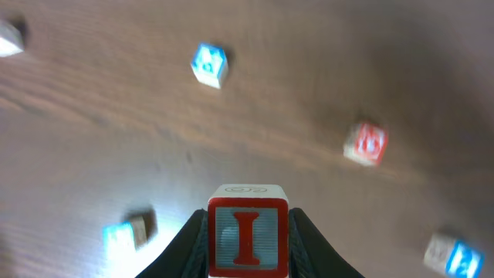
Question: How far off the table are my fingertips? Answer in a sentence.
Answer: The fingertips are 193 mm off the table.

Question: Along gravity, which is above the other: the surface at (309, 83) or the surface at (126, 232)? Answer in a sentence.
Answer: Of the surface at (309, 83) and the surface at (126, 232), the surface at (126, 232) is higher.

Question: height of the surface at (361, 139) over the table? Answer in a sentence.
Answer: Relative to the table, the height of the surface at (361, 139) is 30 mm.

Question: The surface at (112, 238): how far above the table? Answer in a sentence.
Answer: Relative to the table, the height of the surface at (112, 238) is 28 mm.

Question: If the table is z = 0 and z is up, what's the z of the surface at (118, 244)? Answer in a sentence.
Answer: The surface at (118, 244) is 28 mm above the table.

